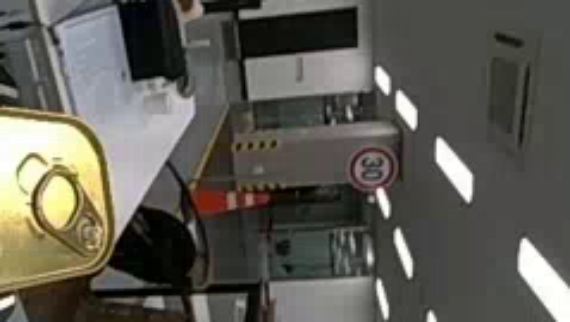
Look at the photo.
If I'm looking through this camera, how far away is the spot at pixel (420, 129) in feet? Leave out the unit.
21.6
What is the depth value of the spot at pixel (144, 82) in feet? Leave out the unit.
4.8
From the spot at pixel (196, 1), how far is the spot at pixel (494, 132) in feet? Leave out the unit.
10.7
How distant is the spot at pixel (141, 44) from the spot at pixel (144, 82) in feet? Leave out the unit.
0.6
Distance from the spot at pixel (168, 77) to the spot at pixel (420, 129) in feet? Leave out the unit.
18.5
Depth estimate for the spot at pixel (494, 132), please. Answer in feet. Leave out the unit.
14.5
